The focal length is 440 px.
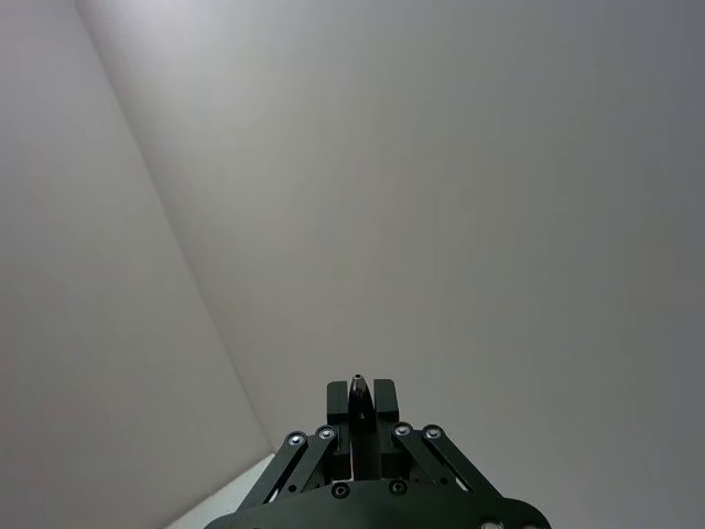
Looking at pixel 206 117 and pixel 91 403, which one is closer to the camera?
pixel 206 117

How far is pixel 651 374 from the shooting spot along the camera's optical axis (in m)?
0.256

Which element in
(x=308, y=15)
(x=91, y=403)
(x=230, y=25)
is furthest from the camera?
(x=91, y=403)

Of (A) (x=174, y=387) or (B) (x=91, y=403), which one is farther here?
(A) (x=174, y=387)

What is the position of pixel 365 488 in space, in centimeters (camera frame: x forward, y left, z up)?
(10.7, -0.4, -5.5)

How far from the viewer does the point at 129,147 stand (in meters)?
0.892

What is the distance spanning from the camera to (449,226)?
32.4 centimetres

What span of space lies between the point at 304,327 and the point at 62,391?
1.644 feet

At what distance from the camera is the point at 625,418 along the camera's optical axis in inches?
11.09

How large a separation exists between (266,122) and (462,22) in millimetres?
252

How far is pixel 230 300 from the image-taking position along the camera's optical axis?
77.0cm

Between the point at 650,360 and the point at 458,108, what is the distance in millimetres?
191

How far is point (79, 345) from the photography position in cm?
78.8

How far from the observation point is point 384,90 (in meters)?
0.313

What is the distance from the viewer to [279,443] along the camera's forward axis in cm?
91.5

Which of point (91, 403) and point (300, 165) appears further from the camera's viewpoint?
point (91, 403)

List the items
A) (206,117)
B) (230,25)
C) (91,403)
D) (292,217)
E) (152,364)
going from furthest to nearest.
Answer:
1. (152,364)
2. (91,403)
3. (206,117)
4. (292,217)
5. (230,25)

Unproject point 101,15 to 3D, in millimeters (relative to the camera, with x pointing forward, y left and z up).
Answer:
(750, 431, 434)

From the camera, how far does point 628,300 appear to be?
24.8 cm

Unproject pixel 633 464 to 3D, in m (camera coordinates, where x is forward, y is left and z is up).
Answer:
(0.291, -0.193, -0.135)

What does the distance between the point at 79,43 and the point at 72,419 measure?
0.730m

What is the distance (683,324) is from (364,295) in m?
0.273

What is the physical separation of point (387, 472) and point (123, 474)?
85.2 centimetres
